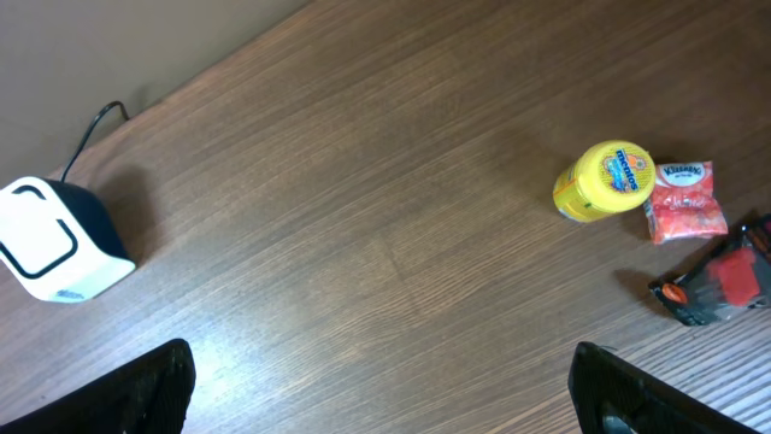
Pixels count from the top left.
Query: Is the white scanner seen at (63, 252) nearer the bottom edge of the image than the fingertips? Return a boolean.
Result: False.
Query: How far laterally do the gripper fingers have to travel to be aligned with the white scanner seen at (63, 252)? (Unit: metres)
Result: 0.328 metres left to line up with the white scanner seen at (63, 252).
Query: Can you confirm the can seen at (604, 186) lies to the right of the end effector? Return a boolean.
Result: true
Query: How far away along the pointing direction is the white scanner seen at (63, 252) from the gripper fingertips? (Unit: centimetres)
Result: Estimated 27.0 centimetres.
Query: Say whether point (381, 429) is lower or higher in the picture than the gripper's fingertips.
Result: In the picture, point (381, 429) appears lower than the gripper's fingertips.
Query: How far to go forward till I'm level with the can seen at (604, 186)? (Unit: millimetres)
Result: 217 millimetres more.
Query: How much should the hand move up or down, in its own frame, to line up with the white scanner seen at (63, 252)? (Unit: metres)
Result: The TCP, moving up or down in the gripper frame to center on the white scanner seen at (63, 252), needs to go 0.127 metres down.
